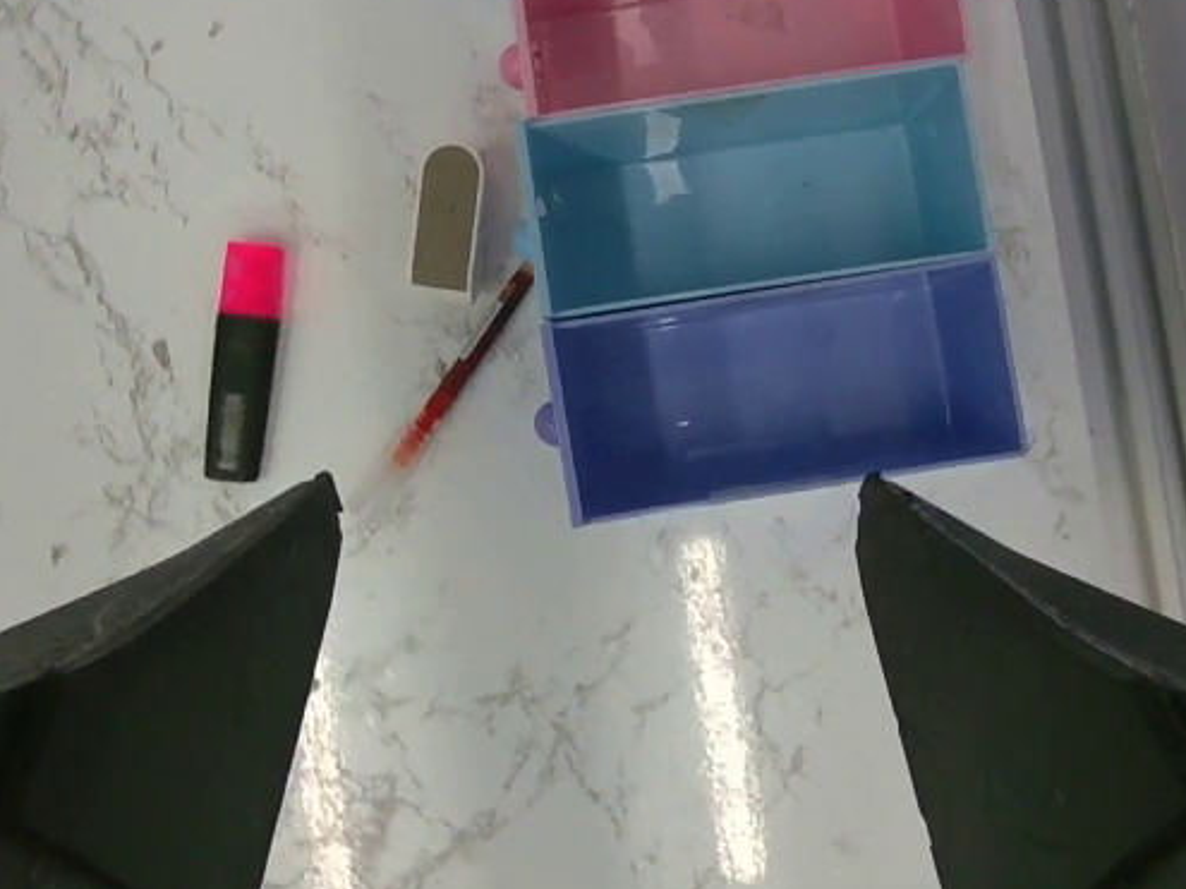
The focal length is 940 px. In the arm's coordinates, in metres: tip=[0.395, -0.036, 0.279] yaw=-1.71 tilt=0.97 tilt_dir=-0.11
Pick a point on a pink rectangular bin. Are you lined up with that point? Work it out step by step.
Pink rectangular bin: pixel (693, 1)
Where the gripper would land if it went straight down: (624, 480)
Error right in the picture ≈ 0.034 m
Error up in the picture ≈ 0.215 m
Picture right, in the arm's axes = (cos(yaw), sin(yaw)) = (cos(-1.71), sin(-1.71)) = (-0.139, -0.990)
Picture up, in the arm's axes = (-sin(yaw), cos(yaw)) = (0.990, -0.139)
Move = error right * picture right + error up * picture up = 0.034 * (-0.139, -0.990) + 0.215 * (0.990, -0.139) = (0.208, -0.064) m
New position = tip + move = (0.395, -0.036) + (0.208, -0.064) = (0.603, -0.100) m
Distance to move = sqrt(0.208^2 + (-0.064)^2) = 0.218 m
Lined up (within 0.02 m)? 0.218 >= 0.02, so no
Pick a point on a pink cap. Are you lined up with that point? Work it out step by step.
Pink cap: pixel (257, 264)
Where the gripper would land if it went straight down: (624, 480)
Error right in the picture ≈ -0.159 m
Error up in the picture ≈ 0.094 m
Picture right, in the arm's axes = (cos(yaw), sin(yaw)) = (cos(-1.71), sin(-1.71)) = (-0.139, -0.990)
Picture up, in the arm's axes = (-sin(yaw), cos(yaw)) = (0.990, -0.139)
Move = error right * picture right + error up * picture up = -0.159 * (-0.139, -0.990) + 0.094 * (0.990, -0.139) = (0.115, 0.144) m
New position = tip + move = (0.395, -0.036) + (0.115, 0.144) = (0.510, 0.108) m
Distance to move = sqrt(0.115^2 + 0.144^2) = 0.184 m
Lined up (within 0.02 m)? 0.184 >= 0.02, so no
